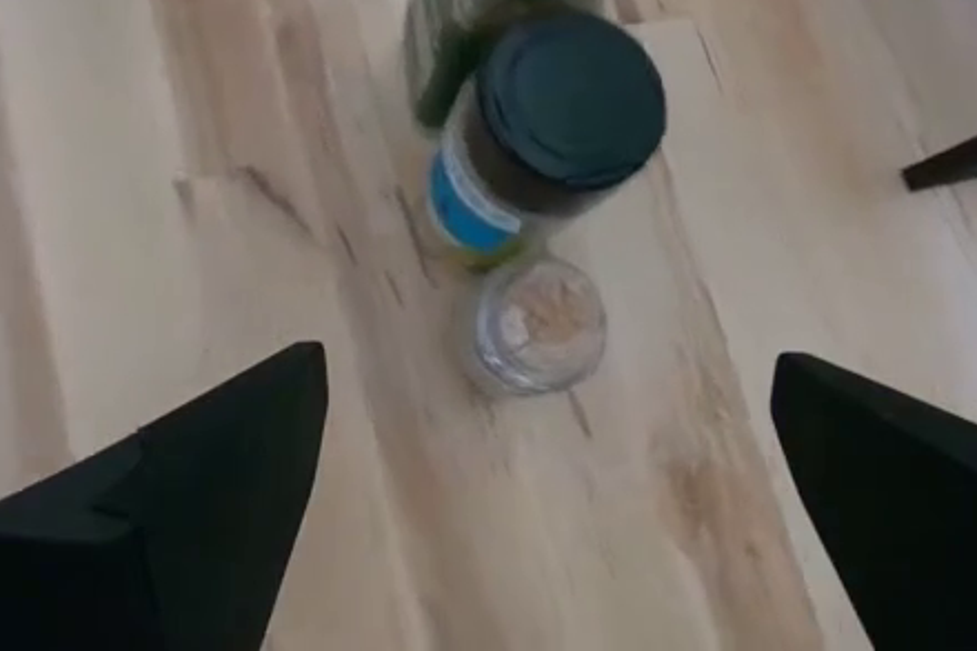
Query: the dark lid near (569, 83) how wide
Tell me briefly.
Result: 42 mm
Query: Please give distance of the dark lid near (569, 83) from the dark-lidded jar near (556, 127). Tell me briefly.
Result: Around 11 mm.
